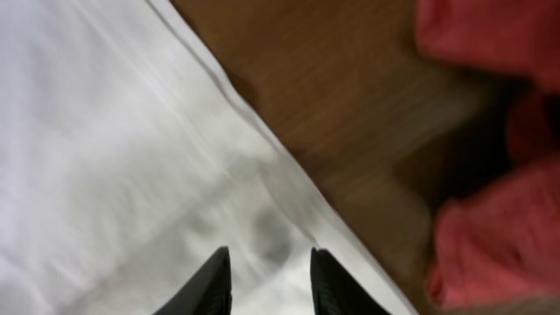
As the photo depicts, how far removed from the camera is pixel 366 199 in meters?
0.13

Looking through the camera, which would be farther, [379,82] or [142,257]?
[142,257]

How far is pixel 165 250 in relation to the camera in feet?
0.46

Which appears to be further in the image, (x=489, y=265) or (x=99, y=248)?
(x=99, y=248)

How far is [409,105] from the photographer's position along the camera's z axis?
11.9 centimetres

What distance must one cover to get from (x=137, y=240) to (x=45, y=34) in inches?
4.15

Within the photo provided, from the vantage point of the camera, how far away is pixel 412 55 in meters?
0.12

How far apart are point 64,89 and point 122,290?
4.06 inches

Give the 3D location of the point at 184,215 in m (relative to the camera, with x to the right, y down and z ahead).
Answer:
(-0.045, 0.028, 0.136)

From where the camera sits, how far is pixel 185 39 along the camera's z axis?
0.12 meters

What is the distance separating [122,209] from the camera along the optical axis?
0.14 m

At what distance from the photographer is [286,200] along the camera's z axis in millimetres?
130

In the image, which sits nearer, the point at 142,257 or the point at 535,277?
the point at 535,277

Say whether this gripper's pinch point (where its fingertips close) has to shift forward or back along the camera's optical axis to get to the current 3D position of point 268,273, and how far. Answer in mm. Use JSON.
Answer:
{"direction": "forward", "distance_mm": 41}

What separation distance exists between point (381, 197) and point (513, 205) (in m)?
0.05

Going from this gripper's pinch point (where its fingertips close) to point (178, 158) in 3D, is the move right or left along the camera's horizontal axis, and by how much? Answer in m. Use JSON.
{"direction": "left", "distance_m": 0.046}

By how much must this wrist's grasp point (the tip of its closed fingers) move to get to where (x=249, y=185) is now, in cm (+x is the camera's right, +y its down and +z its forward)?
(-1.3, -2.1, 3.6)

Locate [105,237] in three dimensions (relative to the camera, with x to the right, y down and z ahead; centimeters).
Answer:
(-8.6, 4.1, 14.1)

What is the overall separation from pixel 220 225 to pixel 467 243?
0.11m

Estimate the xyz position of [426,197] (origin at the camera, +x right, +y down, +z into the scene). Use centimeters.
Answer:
(6.6, 1.8, 12.4)

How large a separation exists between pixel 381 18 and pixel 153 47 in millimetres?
99

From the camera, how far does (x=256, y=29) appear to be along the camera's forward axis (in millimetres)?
121

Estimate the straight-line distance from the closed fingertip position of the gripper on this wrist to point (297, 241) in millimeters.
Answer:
39

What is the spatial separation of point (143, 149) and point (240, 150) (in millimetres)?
46

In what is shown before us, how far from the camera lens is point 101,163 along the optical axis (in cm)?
13.6
